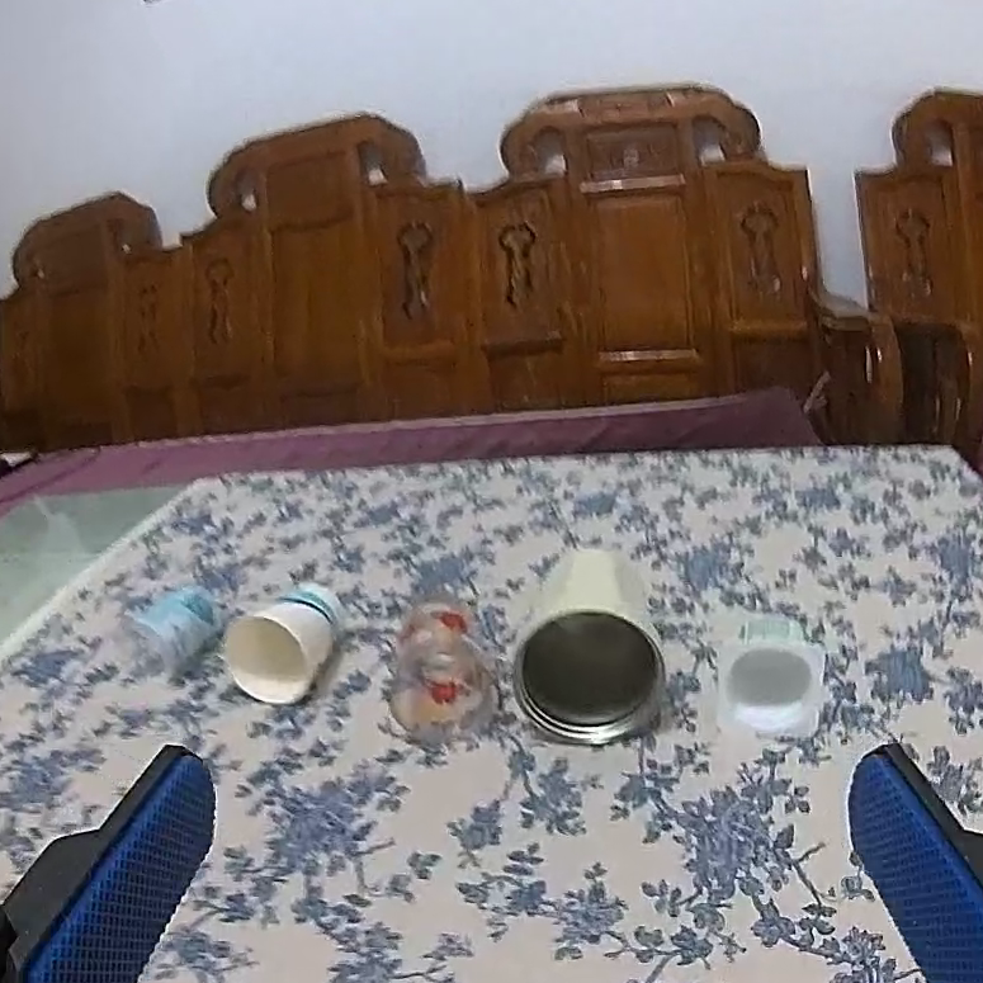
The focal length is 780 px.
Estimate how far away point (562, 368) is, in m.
1.536
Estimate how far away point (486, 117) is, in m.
1.475
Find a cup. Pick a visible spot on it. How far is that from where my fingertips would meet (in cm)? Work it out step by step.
Where the fingertips would meet: pixel (540, 753), depth ≈ 12.9 cm
Cup: pixel (273, 647), depth ≈ 52.3 cm
Forward = object depth − fingertip depth = 52.3 − 12.9 = 39.4 cm
Right of the fingertips ≈ -18.3 cm
Down from the fingertips ≈ 4.0 cm
Total distance = √(forward² + right² + down²) = √(39.4² + (-18.3)² + 4.0²) = 43.6 cm
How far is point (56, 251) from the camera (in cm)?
170.6
